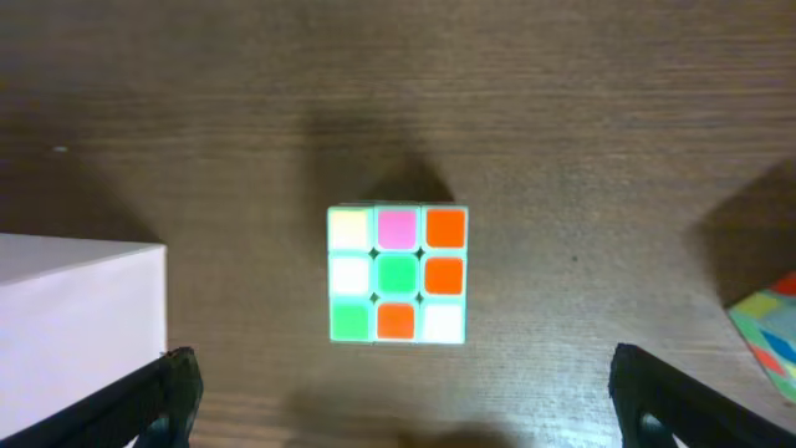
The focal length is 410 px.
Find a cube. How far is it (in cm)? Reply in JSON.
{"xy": [396, 242], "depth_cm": 16.3}
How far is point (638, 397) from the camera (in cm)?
8.4
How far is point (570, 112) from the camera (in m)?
0.207
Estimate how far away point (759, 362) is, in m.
0.210
